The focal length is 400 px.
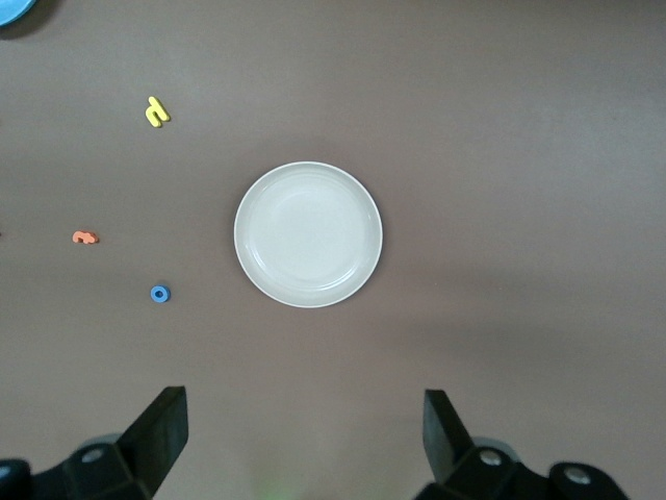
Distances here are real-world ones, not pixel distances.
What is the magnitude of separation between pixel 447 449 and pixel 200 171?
0.511 m

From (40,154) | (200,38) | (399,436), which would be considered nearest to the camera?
(200,38)

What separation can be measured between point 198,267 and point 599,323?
1.925ft

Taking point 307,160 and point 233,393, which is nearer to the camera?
point 307,160

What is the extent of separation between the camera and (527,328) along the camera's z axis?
1.918 ft

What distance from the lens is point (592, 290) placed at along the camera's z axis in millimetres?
570

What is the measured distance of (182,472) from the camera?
2.147 ft

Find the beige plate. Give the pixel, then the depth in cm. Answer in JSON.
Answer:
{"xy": [309, 235], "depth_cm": 55.7}

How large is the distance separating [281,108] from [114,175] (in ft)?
0.816

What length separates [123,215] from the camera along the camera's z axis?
22.18 inches

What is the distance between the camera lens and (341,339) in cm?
59.5

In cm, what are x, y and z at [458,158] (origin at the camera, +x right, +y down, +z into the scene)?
(16.3, -12.4, 53.5)

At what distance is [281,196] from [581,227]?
414mm

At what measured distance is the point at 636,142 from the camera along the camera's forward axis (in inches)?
20.67

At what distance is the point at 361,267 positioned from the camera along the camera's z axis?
0.555 m

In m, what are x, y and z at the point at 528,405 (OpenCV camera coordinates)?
(0.294, 0.236, 0.611)

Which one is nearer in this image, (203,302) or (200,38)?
(200,38)

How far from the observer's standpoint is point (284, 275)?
56.8 cm
